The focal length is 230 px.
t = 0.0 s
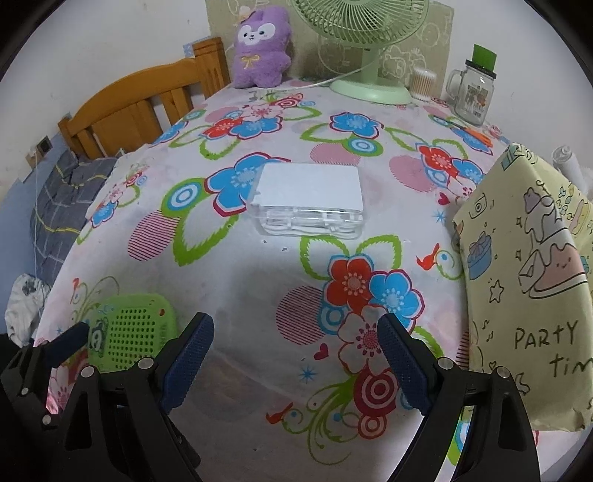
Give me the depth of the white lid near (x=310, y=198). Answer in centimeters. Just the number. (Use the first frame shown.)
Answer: 15.2
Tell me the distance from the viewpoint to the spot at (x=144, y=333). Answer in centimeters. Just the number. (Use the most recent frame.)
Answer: 12.5
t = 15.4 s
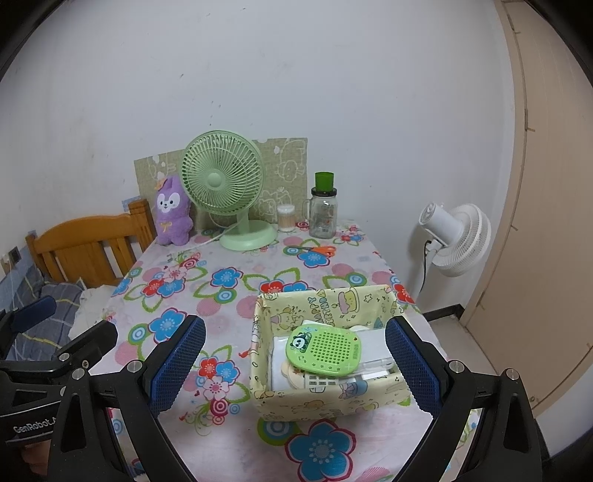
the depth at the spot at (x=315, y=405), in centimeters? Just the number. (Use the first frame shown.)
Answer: 10.7
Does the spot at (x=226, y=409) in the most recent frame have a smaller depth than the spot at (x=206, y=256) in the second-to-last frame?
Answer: no
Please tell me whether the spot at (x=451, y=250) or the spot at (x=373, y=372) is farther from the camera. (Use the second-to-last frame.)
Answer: spot at (x=451, y=250)
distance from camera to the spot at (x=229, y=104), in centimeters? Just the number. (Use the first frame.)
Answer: 35.4
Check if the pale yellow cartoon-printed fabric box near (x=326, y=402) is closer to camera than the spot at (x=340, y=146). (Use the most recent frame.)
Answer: yes
